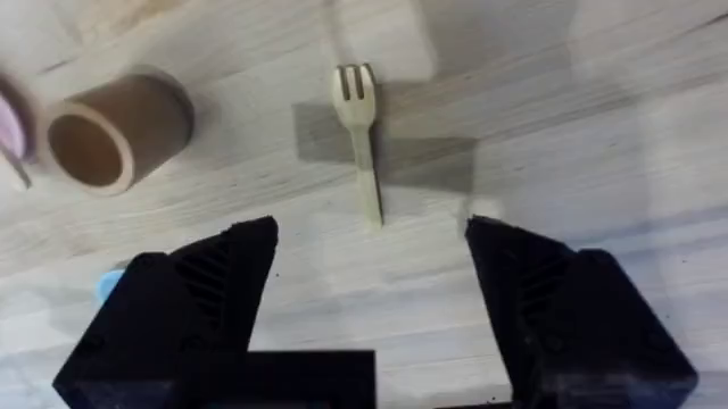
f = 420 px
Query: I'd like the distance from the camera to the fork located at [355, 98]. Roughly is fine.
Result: About 10 in from the camera.
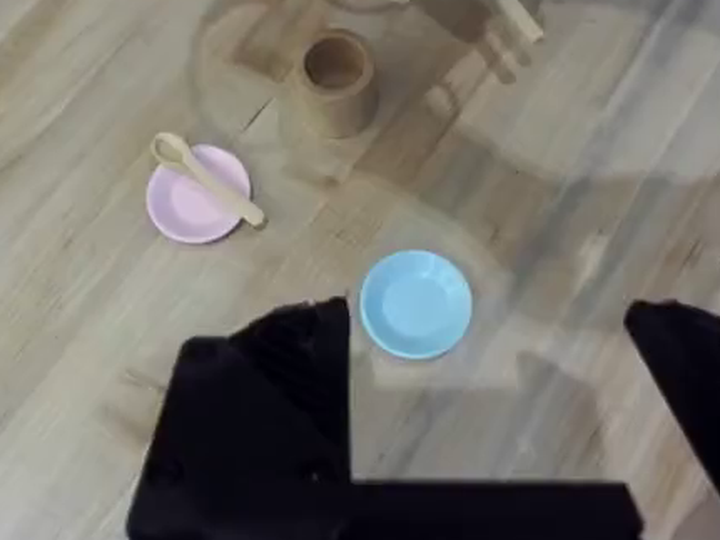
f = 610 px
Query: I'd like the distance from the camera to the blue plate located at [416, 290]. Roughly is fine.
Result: About 17 in from the camera.
